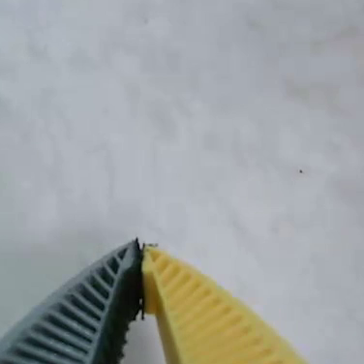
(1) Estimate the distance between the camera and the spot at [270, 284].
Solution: 139 millimetres.
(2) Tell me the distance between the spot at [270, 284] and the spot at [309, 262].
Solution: 14 millimetres.
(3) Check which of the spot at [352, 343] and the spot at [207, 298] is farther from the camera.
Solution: The spot at [352, 343].
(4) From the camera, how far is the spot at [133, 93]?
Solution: 158 millimetres.
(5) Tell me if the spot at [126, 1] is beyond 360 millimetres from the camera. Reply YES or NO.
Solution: NO.
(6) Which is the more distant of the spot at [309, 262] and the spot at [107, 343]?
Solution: The spot at [309, 262].
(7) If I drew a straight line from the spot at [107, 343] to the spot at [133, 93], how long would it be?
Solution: 93 millimetres.
